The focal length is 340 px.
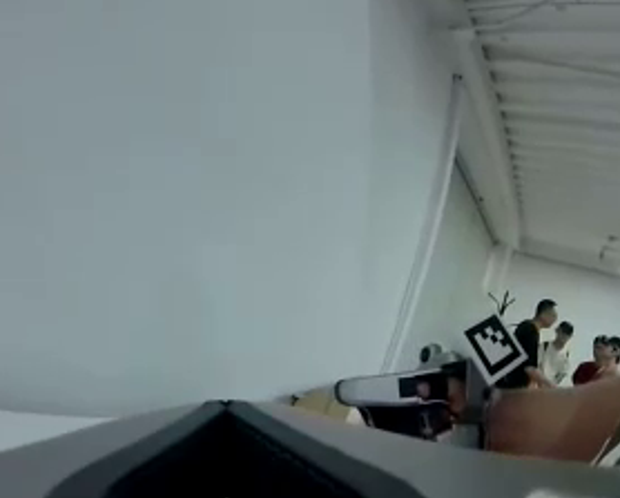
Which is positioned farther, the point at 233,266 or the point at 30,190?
the point at 233,266

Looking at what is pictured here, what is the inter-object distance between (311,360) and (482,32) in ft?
6.407

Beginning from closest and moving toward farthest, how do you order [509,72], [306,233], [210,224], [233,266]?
[210,224] < [233,266] < [306,233] < [509,72]

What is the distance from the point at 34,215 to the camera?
1.387ft

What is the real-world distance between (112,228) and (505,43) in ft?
7.289

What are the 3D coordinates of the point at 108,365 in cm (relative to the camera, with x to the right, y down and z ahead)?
(-39.3, 23.9, 57.2)

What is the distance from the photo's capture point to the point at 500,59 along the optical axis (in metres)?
1.854

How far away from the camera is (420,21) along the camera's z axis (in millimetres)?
1377

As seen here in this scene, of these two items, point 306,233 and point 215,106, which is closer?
point 215,106

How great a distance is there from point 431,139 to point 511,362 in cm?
155.8

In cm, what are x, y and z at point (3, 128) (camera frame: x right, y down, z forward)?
(-45.3, -18.7, 35.7)

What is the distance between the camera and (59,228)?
0.459 meters

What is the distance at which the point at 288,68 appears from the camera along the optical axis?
2.618ft

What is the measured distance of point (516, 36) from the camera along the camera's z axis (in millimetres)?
1633

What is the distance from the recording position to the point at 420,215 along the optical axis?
67.47 inches

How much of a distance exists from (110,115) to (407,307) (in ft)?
5.366

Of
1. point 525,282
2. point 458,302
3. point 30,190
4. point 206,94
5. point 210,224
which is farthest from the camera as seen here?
point 525,282

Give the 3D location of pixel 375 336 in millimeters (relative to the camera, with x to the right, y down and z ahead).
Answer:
(313, 404, 1580)

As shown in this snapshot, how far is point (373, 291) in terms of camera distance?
1447mm

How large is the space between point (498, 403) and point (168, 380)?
2.154ft

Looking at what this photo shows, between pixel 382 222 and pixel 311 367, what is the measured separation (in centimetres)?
62.6

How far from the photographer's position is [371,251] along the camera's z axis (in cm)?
134.0

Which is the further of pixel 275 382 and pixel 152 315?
pixel 275 382
